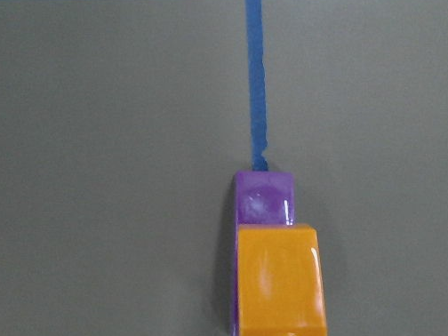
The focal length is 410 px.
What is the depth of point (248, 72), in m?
0.249
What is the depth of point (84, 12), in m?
0.245
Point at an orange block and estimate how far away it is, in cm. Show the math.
Pixel: (280, 285)
Edge pixels: (239, 300), (323, 298)
Apparent span = √((323 - 239)² + (300 - 298)²) = 84 px
True span ≈ 3.1 cm
Distance = focal length · true span / apparent span = 410 · 3.1 / 84 = 15.1 cm
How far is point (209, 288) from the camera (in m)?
0.237
